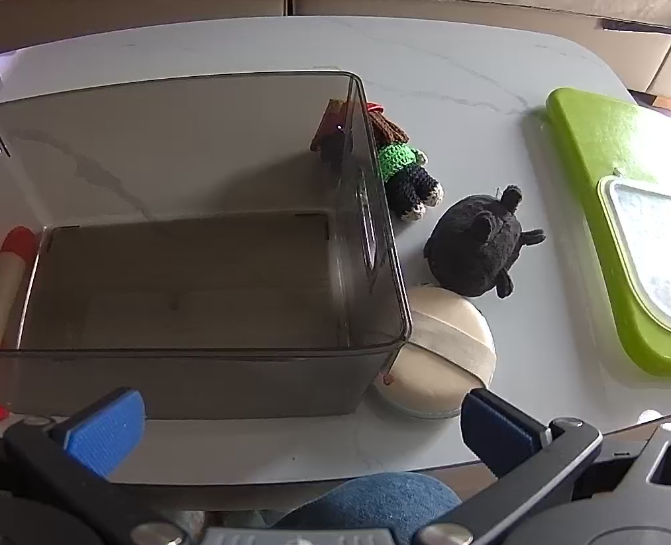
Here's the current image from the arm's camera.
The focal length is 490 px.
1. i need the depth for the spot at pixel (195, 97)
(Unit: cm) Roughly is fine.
It's about 34 cm away.
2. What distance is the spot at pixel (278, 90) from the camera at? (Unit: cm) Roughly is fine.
Estimated at 34 cm.
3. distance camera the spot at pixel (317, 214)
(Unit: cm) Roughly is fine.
45 cm or so.
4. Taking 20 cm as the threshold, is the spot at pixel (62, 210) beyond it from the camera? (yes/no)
yes
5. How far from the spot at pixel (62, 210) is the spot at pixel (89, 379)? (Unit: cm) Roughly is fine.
Somewhere around 23 cm.
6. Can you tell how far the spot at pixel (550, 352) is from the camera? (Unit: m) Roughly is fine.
0.40 m.
